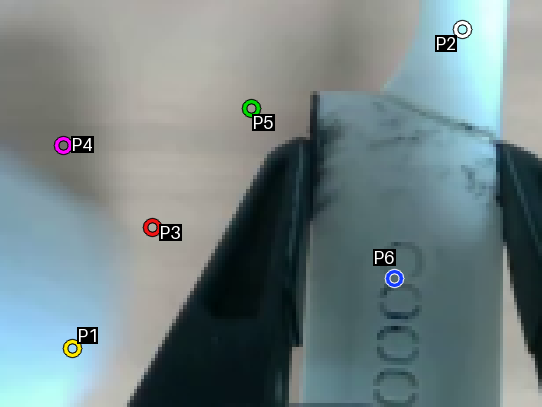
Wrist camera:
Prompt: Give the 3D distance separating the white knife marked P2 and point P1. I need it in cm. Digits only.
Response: 26.9

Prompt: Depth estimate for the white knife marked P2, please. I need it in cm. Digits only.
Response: 12.8

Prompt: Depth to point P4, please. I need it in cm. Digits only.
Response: 42.3

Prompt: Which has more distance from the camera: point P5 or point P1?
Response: point P5

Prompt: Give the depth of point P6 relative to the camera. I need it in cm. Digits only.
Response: 11.9

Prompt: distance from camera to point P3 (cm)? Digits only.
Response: 38.0

